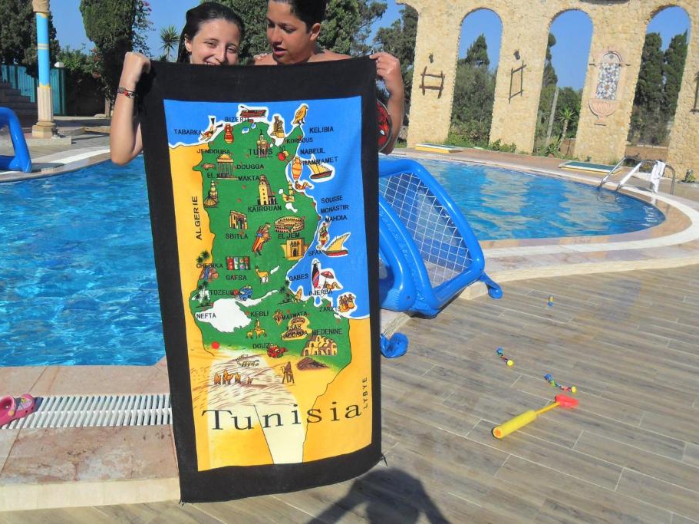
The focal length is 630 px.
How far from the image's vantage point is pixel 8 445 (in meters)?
2.34

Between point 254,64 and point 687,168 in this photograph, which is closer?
point 254,64

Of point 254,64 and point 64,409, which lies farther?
point 64,409

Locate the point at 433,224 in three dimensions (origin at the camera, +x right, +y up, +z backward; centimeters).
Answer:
(63, 28, -475)

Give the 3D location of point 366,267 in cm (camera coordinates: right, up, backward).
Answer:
(6, -2, -211)

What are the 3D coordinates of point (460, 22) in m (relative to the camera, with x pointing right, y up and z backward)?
(3.24, 6.97, -18.37)

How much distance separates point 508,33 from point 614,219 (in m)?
9.52

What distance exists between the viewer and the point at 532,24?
17.7m

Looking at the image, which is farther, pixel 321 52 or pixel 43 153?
pixel 43 153

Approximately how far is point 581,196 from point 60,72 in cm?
1857

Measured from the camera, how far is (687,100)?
49.7 feet

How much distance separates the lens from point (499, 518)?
88.4 inches

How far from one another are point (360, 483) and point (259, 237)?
3.51ft

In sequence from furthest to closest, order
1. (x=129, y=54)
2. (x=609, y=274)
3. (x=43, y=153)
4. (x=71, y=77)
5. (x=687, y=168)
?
(x=71, y=77) > (x=687, y=168) > (x=43, y=153) > (x=609, y=274) > (x=129, y=54)

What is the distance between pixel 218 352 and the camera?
200 cm

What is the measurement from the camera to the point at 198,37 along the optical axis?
6.51ft

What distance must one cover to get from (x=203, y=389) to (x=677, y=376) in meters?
2.79

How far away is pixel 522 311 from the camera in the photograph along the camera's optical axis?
4.50m

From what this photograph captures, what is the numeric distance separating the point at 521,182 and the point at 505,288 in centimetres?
930

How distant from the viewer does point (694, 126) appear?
15.1 metres

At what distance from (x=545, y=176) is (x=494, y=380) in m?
11.8

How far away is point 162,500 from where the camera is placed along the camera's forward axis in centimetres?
222

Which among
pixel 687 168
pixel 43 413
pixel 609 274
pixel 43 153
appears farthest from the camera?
pixel 687 168
